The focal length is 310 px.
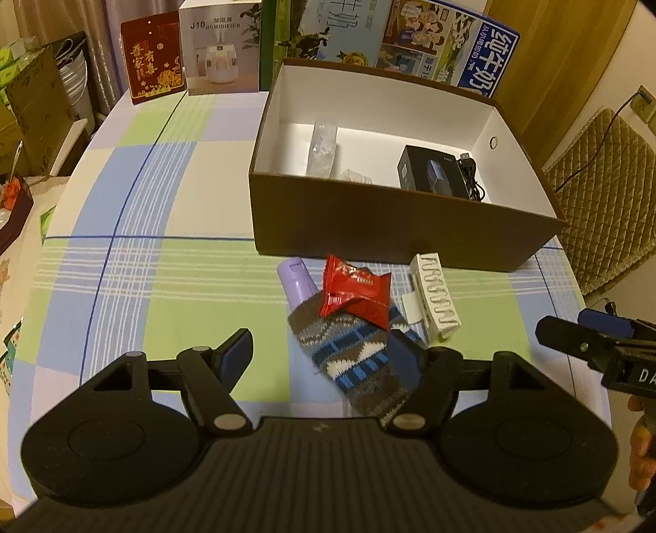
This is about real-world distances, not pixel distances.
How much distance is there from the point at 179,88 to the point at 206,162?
23.5 centimetres

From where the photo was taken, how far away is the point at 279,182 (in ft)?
0.776

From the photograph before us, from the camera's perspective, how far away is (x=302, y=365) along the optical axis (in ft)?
0.909

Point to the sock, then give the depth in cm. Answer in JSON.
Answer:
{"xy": [352, 353], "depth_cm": 24.0}

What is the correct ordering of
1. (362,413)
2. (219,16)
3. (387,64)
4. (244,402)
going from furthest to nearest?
(387,64) > (219,16) > (244,402) > (362,413)

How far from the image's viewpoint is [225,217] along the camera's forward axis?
13.84 inches

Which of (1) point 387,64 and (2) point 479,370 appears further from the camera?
(1) point 387,64

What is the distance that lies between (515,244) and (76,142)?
143.7 centimetres

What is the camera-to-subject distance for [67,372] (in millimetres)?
226

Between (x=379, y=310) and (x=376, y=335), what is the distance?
25 millimetres

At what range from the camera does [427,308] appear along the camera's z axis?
0.281 meters

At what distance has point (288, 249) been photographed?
1.064 ft

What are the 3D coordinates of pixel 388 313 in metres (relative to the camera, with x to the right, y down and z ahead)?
(0.058, 0.045, 0.256)

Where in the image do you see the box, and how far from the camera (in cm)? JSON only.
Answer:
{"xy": [389, 222], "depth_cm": 27.7}

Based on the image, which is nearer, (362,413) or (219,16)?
(362,413)

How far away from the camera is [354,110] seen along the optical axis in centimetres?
42.7

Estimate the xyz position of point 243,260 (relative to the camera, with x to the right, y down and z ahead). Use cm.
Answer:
(-8.4, -0.1, 32.7)

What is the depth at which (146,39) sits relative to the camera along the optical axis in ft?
1.158

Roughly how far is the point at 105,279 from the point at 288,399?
0.245 m
